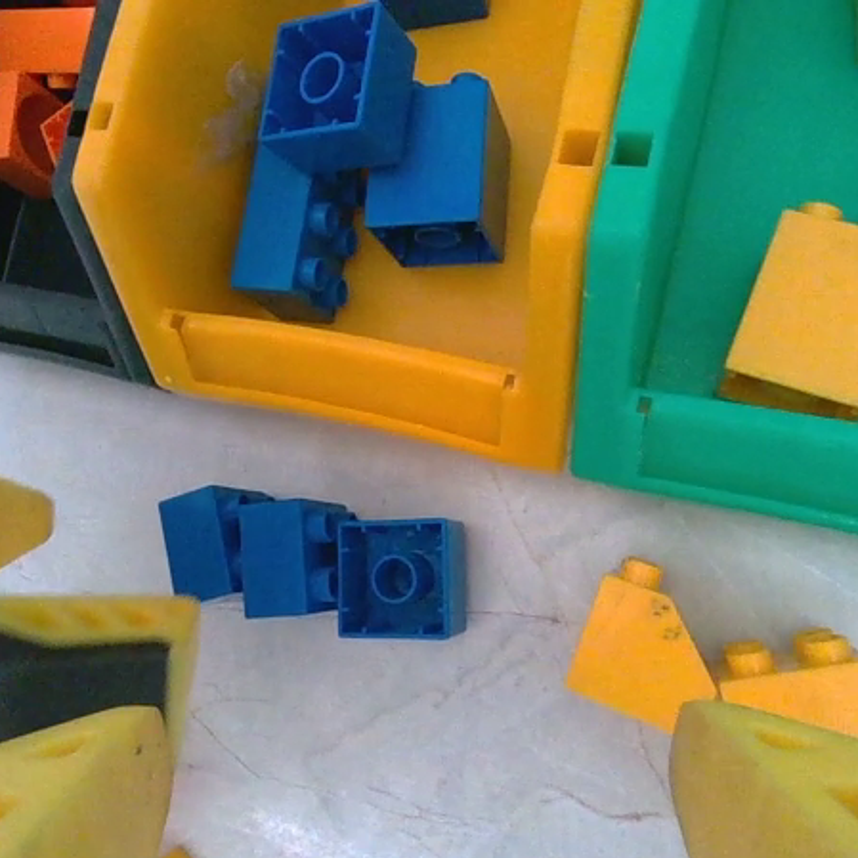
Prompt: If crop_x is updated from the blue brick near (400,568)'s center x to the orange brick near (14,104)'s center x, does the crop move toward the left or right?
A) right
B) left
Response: B)

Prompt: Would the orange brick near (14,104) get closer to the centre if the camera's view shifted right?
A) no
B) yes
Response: A)

